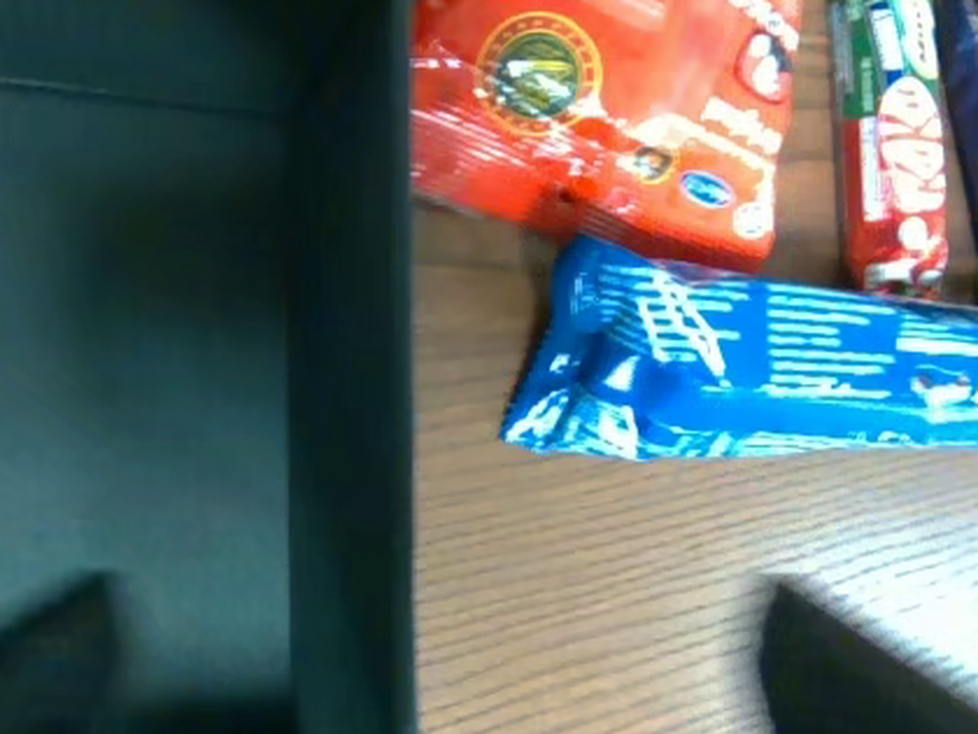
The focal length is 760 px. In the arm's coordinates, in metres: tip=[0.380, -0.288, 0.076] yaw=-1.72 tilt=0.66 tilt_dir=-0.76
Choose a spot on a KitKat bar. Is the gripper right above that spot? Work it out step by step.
KitKat bar: at (888, 122)
Spot straight below the gripper: (282, 520)
Offset right in the picture: about 0.178 m
Offset up in the picture: about 0.113 m
Picture right, in the arm's axes = (cos(yaw), sin(yaw)) = (cos(-1.72), sin(-1.72)) = (-0.149, -0.989)
Picture up, in the arm's axes = (-sin(yaw), cos(yaw)) = (0.989, -0.149)
Move = offset right * picture right + offset up * picture up = 0.178 * (-0.149, -0.989) + 0.113 * (0.989, -0.149) = (0.085, -0.193) m
New position = tip + move = (0.380, -0.288) + (0.085, -0.193) = (0.465, -0.481) m
Distance to move = sqrt(0.085^2 + (-0.193)^2) = 0.211 m
Lined up (within 0.02 m)? 0.211 >= 0.02, so no
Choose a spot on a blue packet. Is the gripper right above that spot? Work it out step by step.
Blue packet: at (702, 362)
Spot straight below the gripper: (282, 520)
Offset right in the picture: about 0.088 m
Offset up in the picture: about 0.036 m
Picture right, in the arm's axes = (cos(yaw), sin(yaw)) = (cos(-1.72), sin(-1.72)) = (-0.149, -0.989)
Picture up, in the arm's axes = (-sin(yaw), cos(yaw)) = (0.989, -0.149)
Move = offset right * picture right + offset up * picture up = 0.088 * (-0.149, -0.989) + 0.036 * (0.989, -0.149) = (0.022, -0.092) m
New position = tip + move = (0.380, -0.288) + (0.022, -0.092) = (0.402, -0.380) m
Distance to move = sqrt(0.022^2 + (-0.092)^2) = 0.095 m
Lined up (within 0.02 m)? 0.095 >= 0.02, so no
